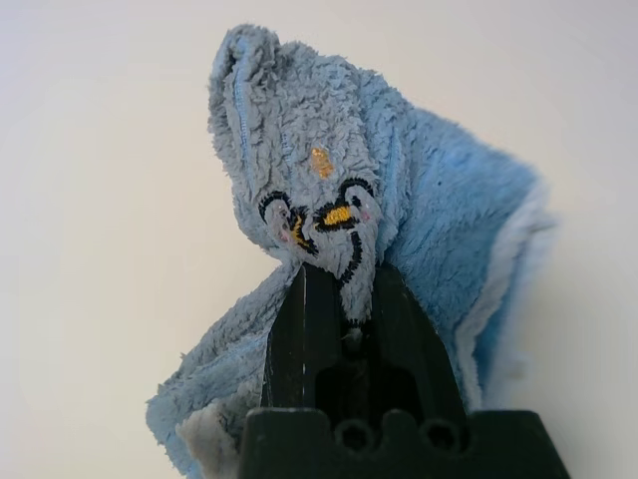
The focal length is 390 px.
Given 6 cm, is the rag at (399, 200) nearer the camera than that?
No
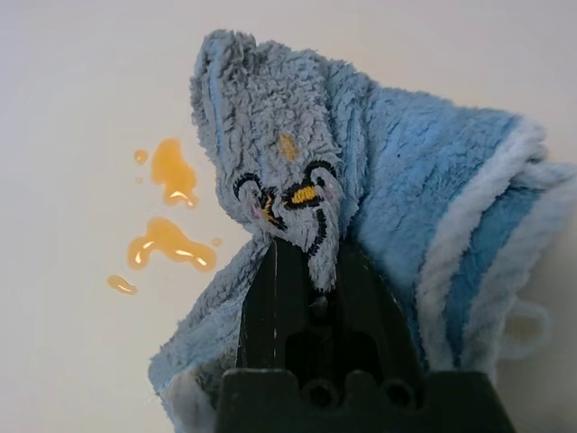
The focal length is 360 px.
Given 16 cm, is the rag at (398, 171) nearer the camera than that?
Yes
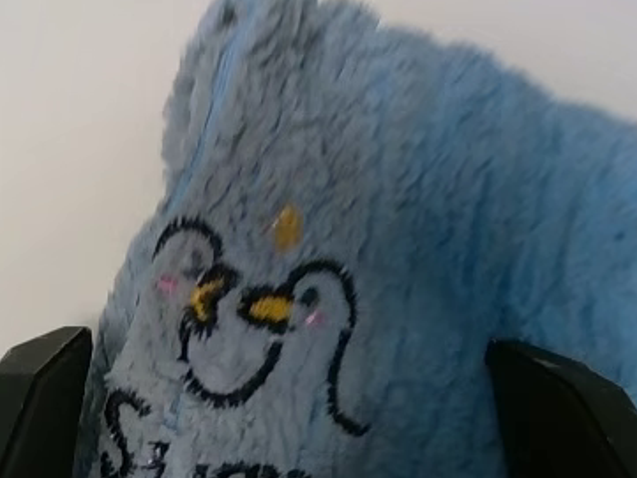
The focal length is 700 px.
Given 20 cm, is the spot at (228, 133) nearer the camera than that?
Yes
